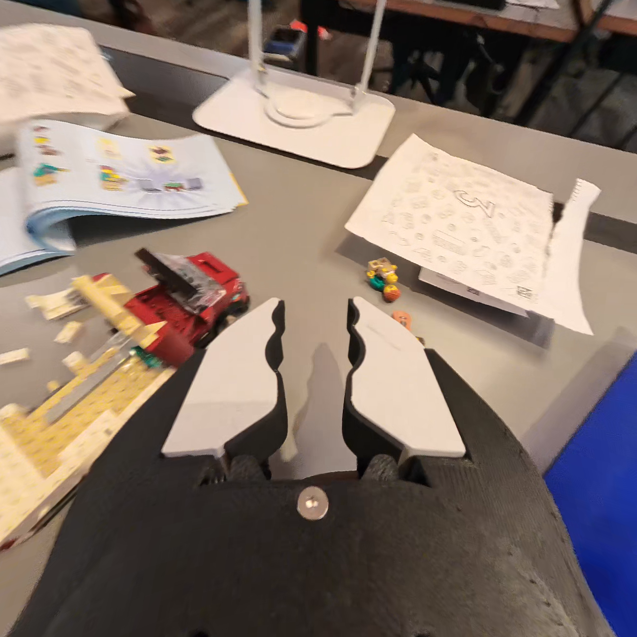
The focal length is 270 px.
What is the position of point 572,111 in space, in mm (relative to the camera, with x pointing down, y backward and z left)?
(-1536, -1987, -1888)

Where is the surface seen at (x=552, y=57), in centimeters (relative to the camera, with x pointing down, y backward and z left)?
(-117.9, -120.6, -105.8)

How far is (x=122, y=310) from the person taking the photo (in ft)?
0.43

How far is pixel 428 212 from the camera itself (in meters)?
0.23

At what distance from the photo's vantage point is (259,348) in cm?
9.4

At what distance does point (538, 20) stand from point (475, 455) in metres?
1.59

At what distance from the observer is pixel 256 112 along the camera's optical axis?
1.108ft

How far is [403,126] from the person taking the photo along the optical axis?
34.6 cm

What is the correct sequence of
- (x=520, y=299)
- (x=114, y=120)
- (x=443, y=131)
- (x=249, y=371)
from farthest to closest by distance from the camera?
(x=443, y=131), (x=114, y=120), (x=520, y=299), (x=249, y=371)

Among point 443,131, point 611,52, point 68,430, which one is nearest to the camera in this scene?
point 68,430

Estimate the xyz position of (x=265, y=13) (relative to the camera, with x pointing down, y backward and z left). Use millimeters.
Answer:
(-3050, -2672, 526)

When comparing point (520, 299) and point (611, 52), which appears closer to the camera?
point (520, 299)

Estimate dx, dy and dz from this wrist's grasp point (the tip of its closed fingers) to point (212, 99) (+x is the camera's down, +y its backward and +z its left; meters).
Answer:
(-0.275, -0.202, 0.136)

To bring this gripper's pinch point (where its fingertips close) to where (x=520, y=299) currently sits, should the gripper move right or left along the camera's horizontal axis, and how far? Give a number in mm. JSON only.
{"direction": "right", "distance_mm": 152}

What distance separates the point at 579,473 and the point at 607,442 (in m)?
0.03

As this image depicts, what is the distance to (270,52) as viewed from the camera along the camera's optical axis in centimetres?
149.9

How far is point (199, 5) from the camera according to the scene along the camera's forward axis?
2.68 metres

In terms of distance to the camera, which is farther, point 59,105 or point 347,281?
point 59,105

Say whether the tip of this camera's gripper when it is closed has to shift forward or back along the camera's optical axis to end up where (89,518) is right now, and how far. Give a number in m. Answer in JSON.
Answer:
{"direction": "back", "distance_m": 0.093}

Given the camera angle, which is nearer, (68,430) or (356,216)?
(68,430)

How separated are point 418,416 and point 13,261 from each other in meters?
0.31

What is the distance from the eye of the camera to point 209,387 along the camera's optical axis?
7.9 centimetres

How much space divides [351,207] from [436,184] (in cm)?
8.1

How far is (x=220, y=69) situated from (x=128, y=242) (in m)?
0.33

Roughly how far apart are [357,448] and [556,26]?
62.55 inches

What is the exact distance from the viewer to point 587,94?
212.1 centimetres

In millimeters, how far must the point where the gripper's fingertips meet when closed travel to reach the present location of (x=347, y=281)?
96
